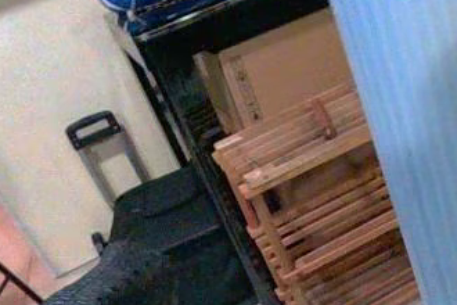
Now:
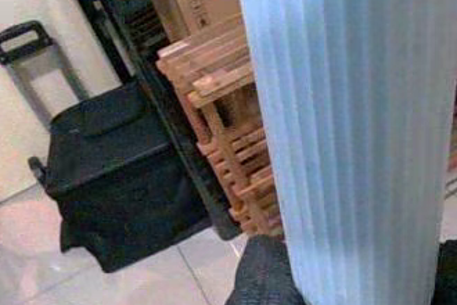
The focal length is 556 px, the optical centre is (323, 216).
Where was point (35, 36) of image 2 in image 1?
[106, 124]
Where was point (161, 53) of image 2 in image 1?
[217, 145]
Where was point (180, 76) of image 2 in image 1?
[233, 168]
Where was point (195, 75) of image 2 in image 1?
[247, 168]
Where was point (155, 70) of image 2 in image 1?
[211, 159]
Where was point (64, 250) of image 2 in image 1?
out of view
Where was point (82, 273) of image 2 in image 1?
out of view
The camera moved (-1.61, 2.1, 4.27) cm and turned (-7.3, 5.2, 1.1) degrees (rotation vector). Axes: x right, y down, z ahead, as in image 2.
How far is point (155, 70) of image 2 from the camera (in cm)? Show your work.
Match in image 1: (211, 159)
Lens distortion: small
Without the rotation = (211, 159) rotated by (7.3, -5.2, -1.1) degrees = (152, 87)
Shift in y = 87 − 70 = 17 px
Pixels from centre = 87 − 216 = -129 px
Depth = (focal length × move down − pixels from centre × move ahead) / shift = (556 × 2.1 − (-129) × 4.27) / 17 = (1167.6 − (-550.83)) / 17 = 1718.43 / 17 = 101.1 cm
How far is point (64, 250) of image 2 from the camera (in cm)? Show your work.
Match in image 1: out of view, so can't triangulate
Depth by eye ≈ 144.6 cm
